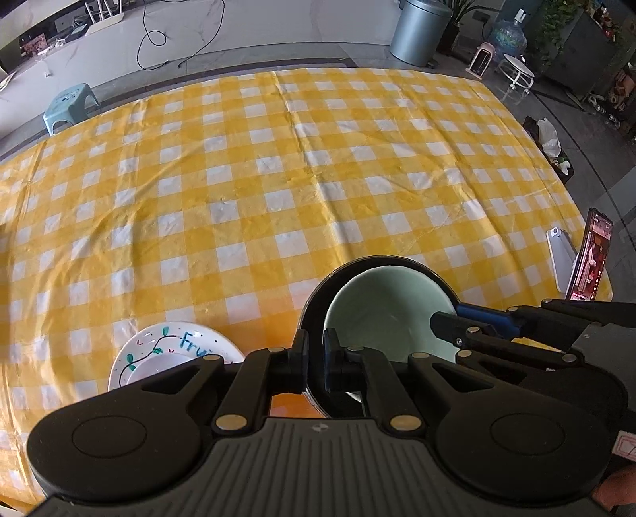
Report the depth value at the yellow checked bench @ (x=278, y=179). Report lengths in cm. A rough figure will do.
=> Roughly 34 cm from the viewpoint.
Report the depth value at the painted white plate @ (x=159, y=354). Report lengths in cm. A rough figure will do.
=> Roughly 23 cm from the viewpoint.
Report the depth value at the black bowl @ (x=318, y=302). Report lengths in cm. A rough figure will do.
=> Roughly 18 cm from the viewpoint.
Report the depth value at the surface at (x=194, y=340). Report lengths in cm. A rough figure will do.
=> Roughly 24 cm from the viewpoint.
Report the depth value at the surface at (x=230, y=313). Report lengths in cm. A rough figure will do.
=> Roughly 27 cm from the viewpoint.
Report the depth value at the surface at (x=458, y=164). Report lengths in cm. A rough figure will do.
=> Roughly 39 cm from the viewpoint.
